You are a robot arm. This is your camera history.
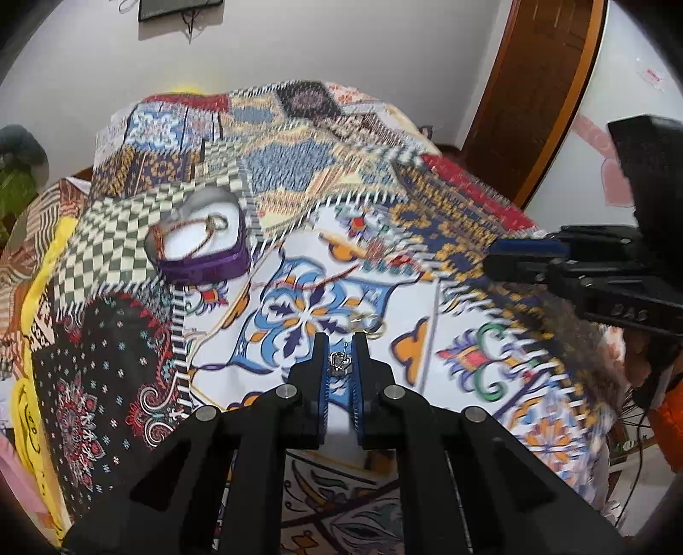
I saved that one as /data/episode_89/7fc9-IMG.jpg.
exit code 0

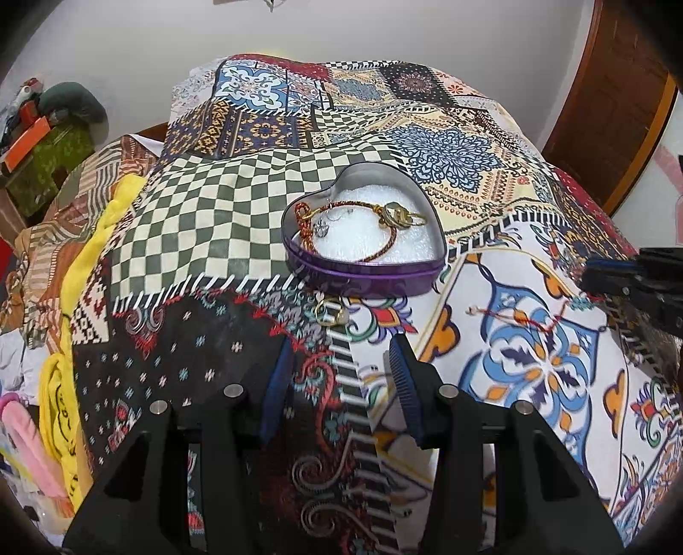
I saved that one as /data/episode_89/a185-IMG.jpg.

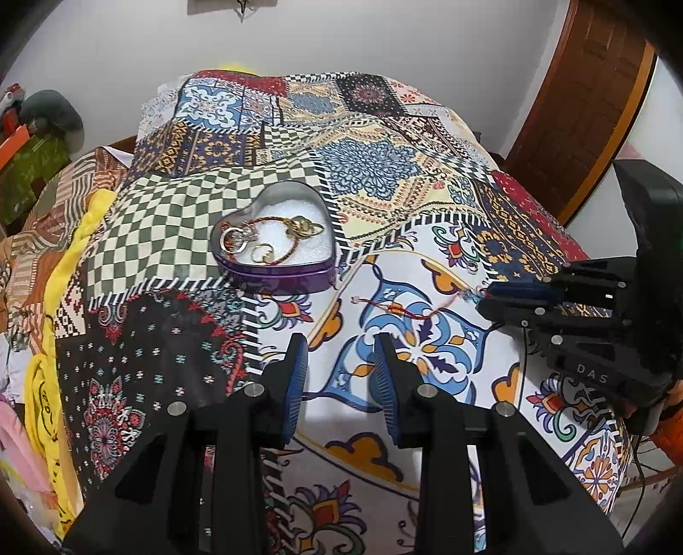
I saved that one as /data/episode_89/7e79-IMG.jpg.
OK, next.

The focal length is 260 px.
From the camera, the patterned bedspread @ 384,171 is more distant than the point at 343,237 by 5.4 centimetres.
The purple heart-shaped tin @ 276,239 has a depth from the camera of 19.6 centimetres.
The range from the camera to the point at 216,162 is 32.6 centimetres.
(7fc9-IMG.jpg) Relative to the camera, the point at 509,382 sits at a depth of 10.6 centimetres.
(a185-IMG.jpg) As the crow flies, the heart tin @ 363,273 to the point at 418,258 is 3.2 centimetres.
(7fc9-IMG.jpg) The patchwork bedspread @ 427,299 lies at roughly 16.3 centimetres from the camera.
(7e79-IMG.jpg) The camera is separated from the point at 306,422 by 12.5 centimetres.
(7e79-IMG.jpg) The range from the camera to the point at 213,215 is 22.8 centimetres.
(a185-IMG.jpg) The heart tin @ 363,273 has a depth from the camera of 14.2 centimetres.
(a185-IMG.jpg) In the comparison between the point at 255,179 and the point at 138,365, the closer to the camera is the point at 138,365.
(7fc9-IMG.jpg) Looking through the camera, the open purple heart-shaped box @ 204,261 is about 18.2 centimetres away.
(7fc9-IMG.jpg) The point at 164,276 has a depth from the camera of 19.6 centimetres.
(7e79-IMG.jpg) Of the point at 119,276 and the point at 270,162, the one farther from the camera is the point at 270,162.
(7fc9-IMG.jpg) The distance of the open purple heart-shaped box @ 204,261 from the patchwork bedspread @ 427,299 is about 16.4 centimetres.
